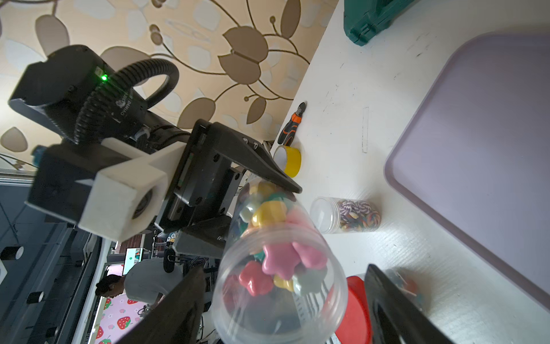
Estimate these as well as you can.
| remaining stroke from the fingertips to the red lid | 6 cm. |
| lateral and vertical end effector move to the red lid | Right: 8 cm / down: 17 cm. |
| left or right from the fingertips to the lilac tray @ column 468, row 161 | Right. |
| the jar @ column 339, row 215 left or right of hand | Right. |
